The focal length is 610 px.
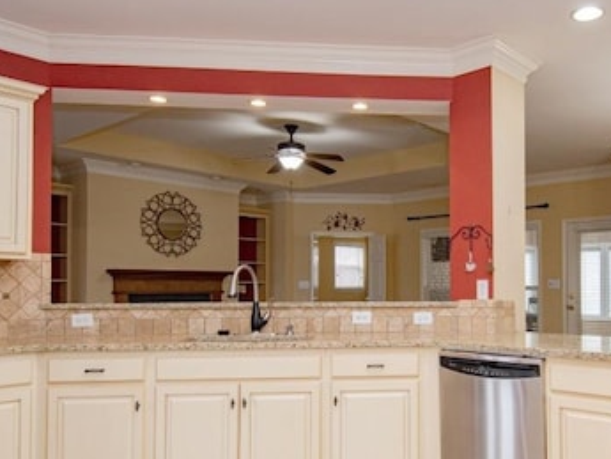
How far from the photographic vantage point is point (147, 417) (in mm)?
3137

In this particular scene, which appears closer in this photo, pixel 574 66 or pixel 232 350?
pixel 232 350

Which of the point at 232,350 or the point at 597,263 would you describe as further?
the point at 597,263

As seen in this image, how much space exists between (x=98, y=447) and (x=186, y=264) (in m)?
4.85

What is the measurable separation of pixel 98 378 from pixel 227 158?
4774 millimetres

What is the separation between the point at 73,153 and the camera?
6893 millimetres

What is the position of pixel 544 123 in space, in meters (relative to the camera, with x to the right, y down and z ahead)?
(2.11, -0.95, 5.19)

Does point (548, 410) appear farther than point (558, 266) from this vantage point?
No

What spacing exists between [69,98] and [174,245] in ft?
13.1

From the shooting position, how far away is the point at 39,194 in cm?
371

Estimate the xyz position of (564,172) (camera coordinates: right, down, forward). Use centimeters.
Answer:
(316, -70, 709)

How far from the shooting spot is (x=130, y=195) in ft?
25.0

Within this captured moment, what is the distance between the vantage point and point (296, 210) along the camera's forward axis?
9.17 m

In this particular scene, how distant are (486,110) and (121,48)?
7.14ft

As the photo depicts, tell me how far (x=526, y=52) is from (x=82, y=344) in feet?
9.84

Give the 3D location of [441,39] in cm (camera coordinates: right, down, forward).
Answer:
(81, -112, 358)

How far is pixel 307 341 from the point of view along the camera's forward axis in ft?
10.3

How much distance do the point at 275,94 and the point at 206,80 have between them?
0.42 m

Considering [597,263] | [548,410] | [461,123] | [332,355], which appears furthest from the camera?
[597,263]

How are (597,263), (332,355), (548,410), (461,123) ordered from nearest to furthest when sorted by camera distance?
1. (548,410)
2. (332,355)
3. (461,123)
4. (597,263)

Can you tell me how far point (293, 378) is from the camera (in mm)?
3118

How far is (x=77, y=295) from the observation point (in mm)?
7425

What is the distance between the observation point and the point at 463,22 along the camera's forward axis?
3344 millimetres
